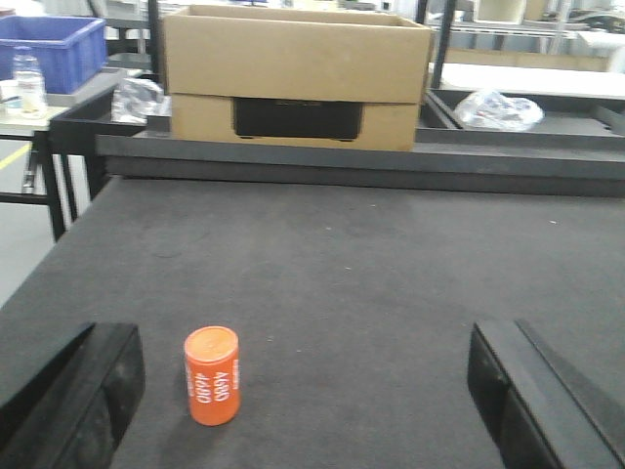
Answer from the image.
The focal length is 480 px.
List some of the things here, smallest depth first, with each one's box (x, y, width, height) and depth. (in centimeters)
- cardboard box: [164, 6, 267, 144], 84.6 cm
- clear plastic bottle: [13, 46, 34, 73], 124.8 cm
- clear plastic bag: [111, 78, 60, 46], 136.5 cm
- blue plastic crate: [0, 16, 106, 78], 140.4 cm
- clear plastic bag: [455, 90, 89, 42], 163.3 cm

